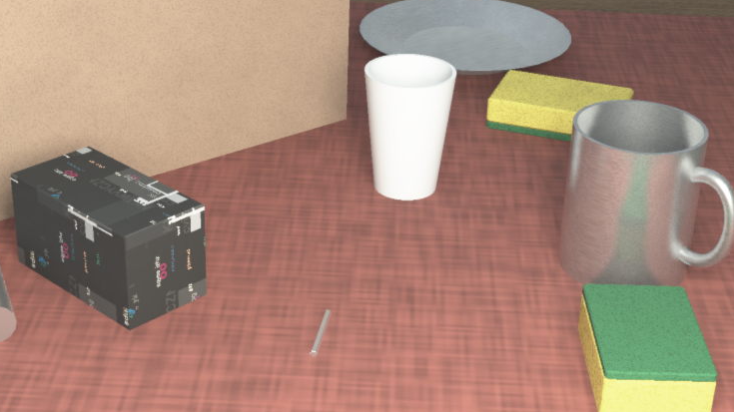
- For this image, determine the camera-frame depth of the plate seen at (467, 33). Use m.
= 1.397
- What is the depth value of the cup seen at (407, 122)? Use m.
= 1.039
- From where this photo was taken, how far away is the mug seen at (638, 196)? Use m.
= 0.925
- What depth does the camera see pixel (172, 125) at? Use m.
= 1.094
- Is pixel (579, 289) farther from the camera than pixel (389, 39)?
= no
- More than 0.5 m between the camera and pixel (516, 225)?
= yes
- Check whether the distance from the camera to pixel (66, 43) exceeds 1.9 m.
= no
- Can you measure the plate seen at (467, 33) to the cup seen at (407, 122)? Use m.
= 0.381
